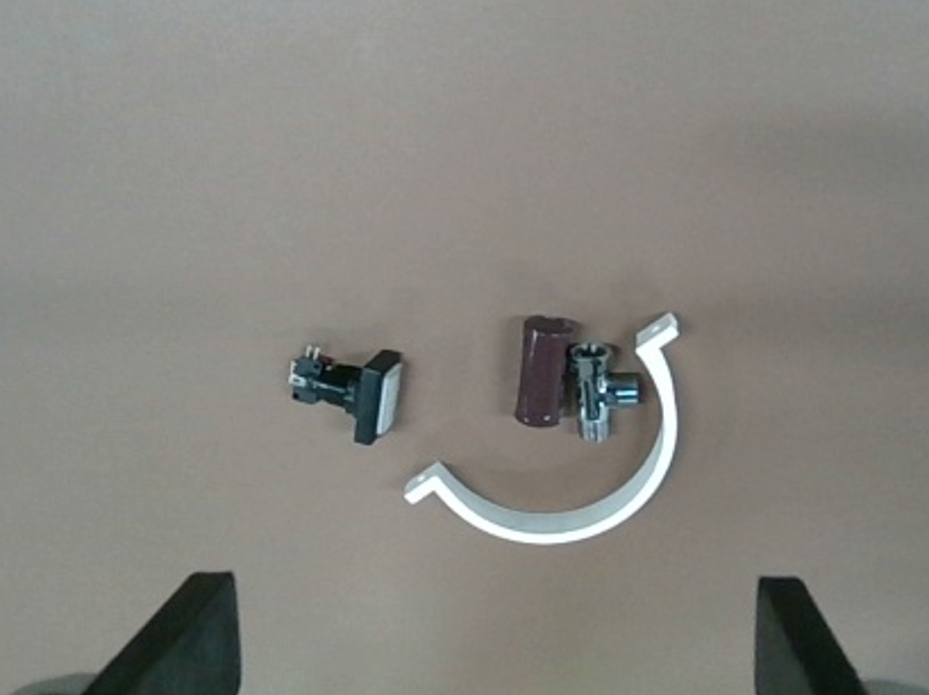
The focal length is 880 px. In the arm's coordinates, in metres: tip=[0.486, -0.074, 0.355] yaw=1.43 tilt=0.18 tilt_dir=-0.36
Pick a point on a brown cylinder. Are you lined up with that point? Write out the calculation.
Brown cylinder: pixel (548, 335)
Where the gripper would land: (558, 236)
Offset right in the picture: about -0.006 m
Offset up in the picture: about -0.053 m
Picture right, in the arm's axes = (cos(yaw), sin(yaw)) = (cos(1.43), sin(1.43)) = (0.140, 0.990)
Picture up, in the arm's axes = (-sin(yaw), cos(yaw)) = (-0.990, 0.140)
Move = offset right * picture right + offset up * picture up = -0.006 * (0.140, 0.990) + (-0.053) * (-0.990, 0.140) = (0.052, -0.013) m
New position = tip + move = (0.486, -0.074) + (0.052, -0.013) = (0.538, -0.087) m
Length of the move = sqrt(0.052^2 + (-0.013)^2) = 0.054 m
Lined up (within 0.02 m)? 0.054 >= 0.02, so no
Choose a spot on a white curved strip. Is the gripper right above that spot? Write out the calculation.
White curved strip: pixel (532, 528)
Where the gripper would land: (558, 236)
Offset right in the picture: about -0.018 m
Offset up in the picture: about -0.184 m
Picture right, in the arm's axes = (cos(yaw), sin(yaw)) = (cos(1.43), sin(1.43)) = (0.140, 0.990)
Picture up, in the arm's axes = (-sin(yaw), cos(yaw)) = (-0.990, 0.140)
Move = offset right * picture right + offset up * picture up = -0.018 * (0.140, 0.990) + (-0.184) * (-0.990, 0.140) = (0.180, -0.044) m
New position = tip + move = (0.486, -0.074) + (0.180, -0.044) = (0.666, -0.118) m
Length of the move = sqrt(0.180^2 + (-0.044)^2) = 0.185 m
Lined up (within 0.02 m)? 0.185 >= 0.02, so no
